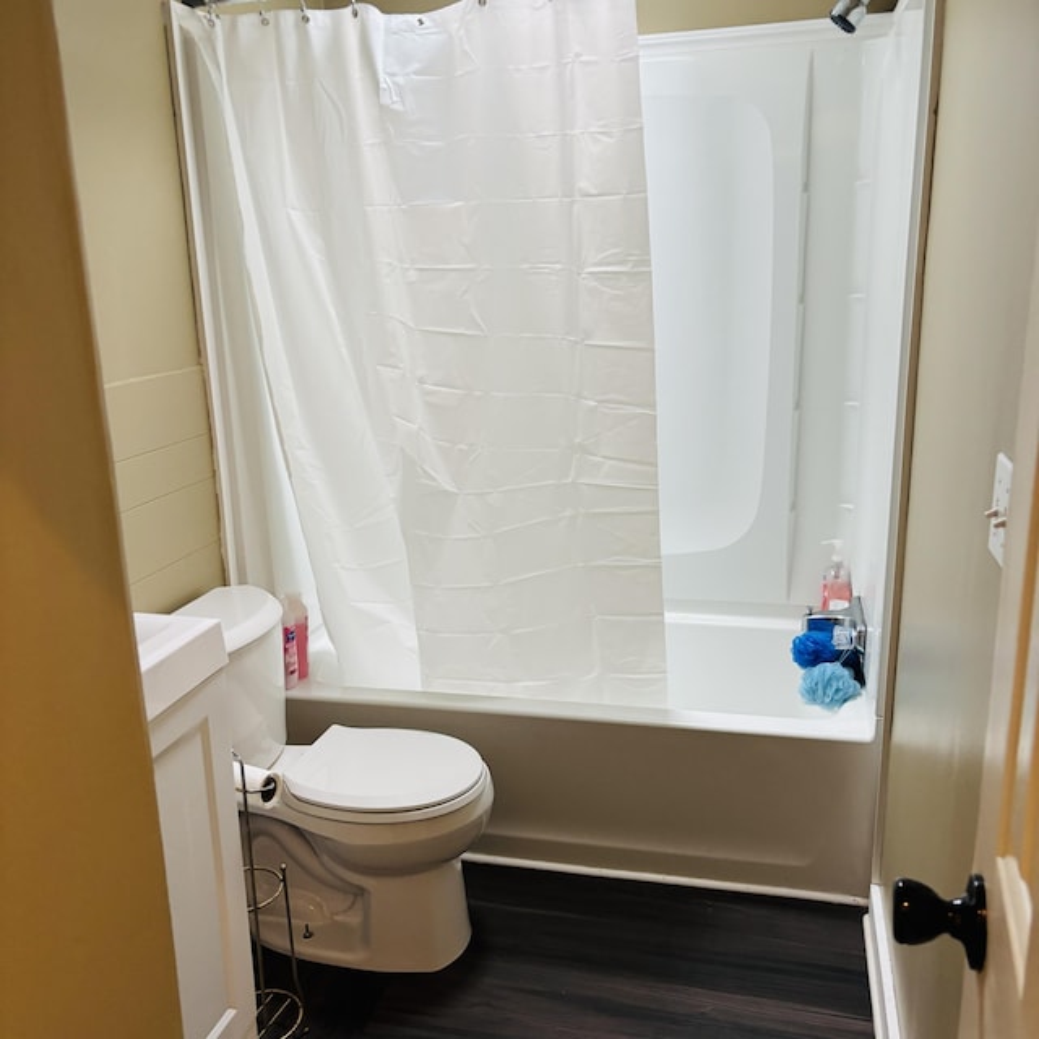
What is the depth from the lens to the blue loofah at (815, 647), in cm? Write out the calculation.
Edges: (790, 651), (841, 651)
Real size across the view ~ 12.7 cm
Size in pixels = 841 - 790 = 51 px
Focal length ~ 1040 px
Distance from the camera = focal length * real size / size in pixels = 1040 * 12.7 / 51 = 259.0 cm
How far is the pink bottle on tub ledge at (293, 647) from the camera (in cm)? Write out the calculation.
Edges: (293, 593), (298, 685)
Real size across the view ~ 23.0 cm
Size in pixels = sqrt((298 - 293)**2 + (685 - 593)**2) = 92 px
Distance from the camera = focal length * real size / size in pixels = 1040 * 23.0 / 92 = 260.0 cm
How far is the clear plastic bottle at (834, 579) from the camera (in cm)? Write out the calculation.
Edges: (839, 540), (835, 611)
Real size across the view ~ 19.2 cm
Size in pixels = sqrt((839 - 835)**2 + (611 - 540)**2) = 71 px
Distance from the camera = focal length * real size / size in pixels = 1040 * 19.2 / 71 = 281.2 cm
